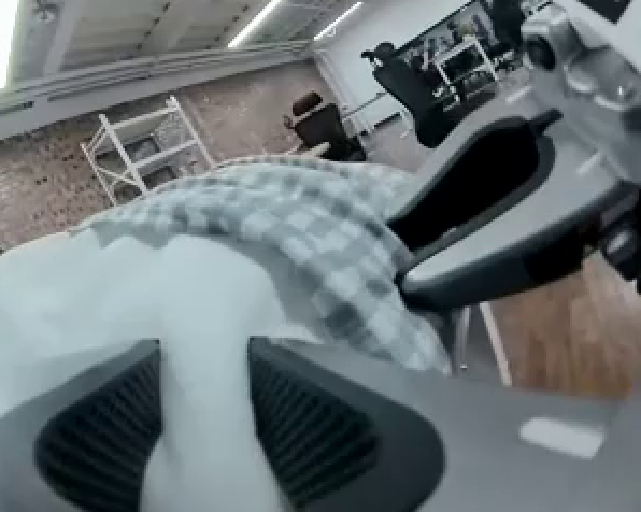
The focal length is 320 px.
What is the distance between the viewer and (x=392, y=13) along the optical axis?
4.842 metres

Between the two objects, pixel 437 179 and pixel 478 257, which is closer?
pixel 478 257

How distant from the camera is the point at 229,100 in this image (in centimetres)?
436.2

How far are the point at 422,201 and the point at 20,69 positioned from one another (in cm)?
356.1

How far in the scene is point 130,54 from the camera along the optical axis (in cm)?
300.6

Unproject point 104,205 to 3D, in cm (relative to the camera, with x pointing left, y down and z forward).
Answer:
(208.5, -43.7, 268.9)

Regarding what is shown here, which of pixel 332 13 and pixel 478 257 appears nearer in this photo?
pixel 478 257

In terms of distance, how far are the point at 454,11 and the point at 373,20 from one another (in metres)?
1.391

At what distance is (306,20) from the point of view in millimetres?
4758

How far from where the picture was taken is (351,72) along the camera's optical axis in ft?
17.943

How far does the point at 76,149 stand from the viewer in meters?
2.487

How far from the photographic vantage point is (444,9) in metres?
4.679

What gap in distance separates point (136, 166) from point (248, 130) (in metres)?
2.440

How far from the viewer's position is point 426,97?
2236 mm

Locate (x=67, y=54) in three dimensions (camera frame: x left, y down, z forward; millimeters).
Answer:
(2448, -2022, 2181)

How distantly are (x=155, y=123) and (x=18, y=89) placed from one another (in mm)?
1508

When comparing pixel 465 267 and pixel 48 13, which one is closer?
pixel 465 267
